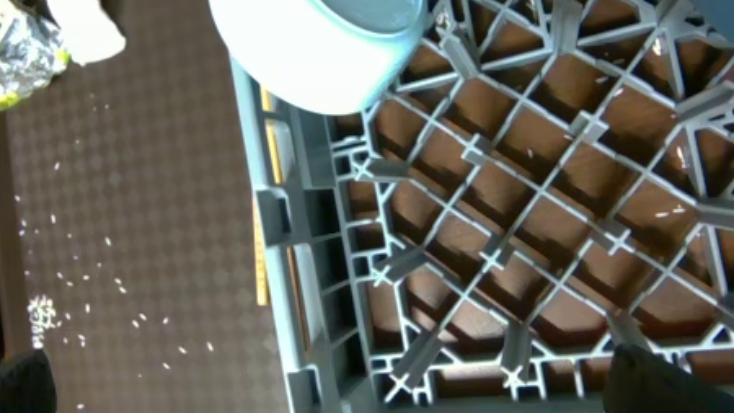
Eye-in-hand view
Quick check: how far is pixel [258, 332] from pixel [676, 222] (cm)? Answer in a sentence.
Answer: They're about 27.5 centimeters apart.
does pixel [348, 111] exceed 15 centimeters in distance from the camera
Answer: yep
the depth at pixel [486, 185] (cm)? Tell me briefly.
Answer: Looks like 32.9 centimeters.
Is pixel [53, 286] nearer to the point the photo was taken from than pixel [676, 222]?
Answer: nope
